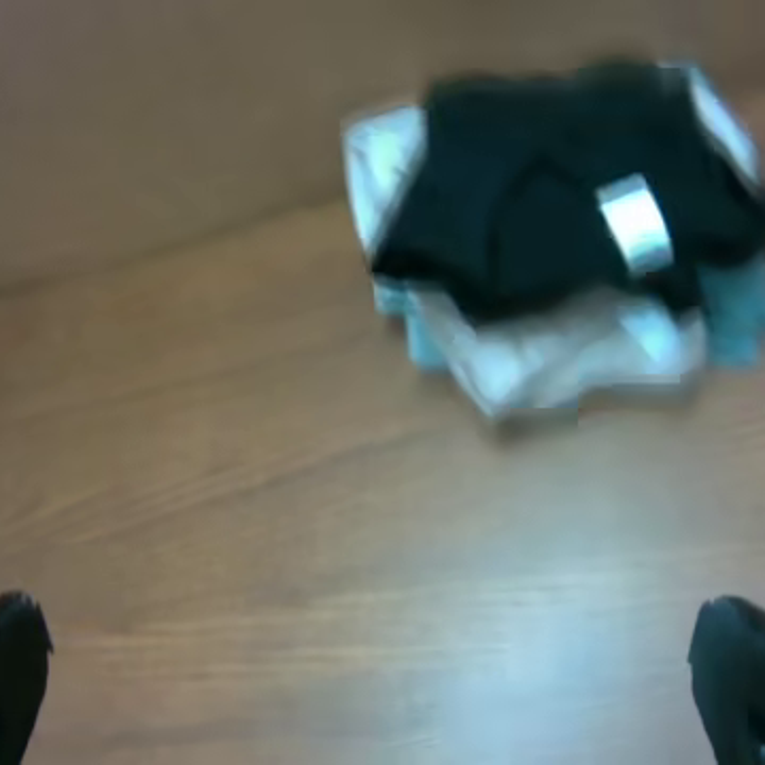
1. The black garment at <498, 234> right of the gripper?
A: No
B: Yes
B
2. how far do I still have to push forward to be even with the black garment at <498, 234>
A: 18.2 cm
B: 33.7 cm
B
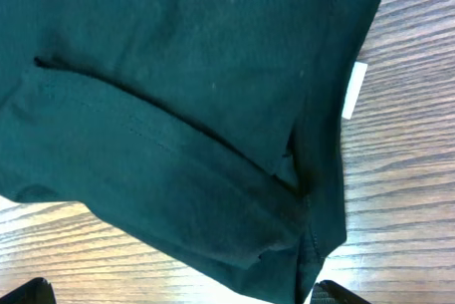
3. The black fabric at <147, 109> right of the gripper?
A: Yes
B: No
B
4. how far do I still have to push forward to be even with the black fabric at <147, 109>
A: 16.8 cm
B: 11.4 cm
B
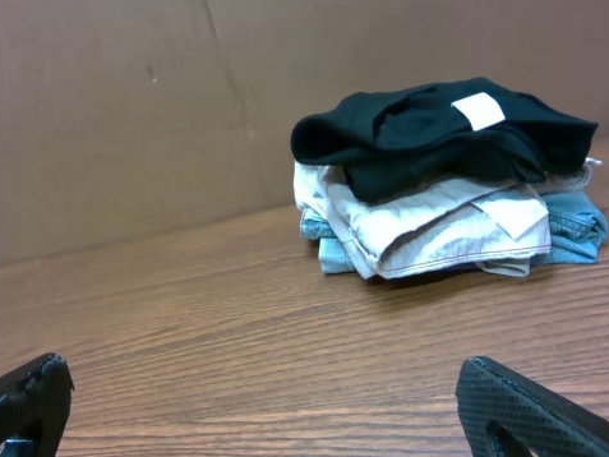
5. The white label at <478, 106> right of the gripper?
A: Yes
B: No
A
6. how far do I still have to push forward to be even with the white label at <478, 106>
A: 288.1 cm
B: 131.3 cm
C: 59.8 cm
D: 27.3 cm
D
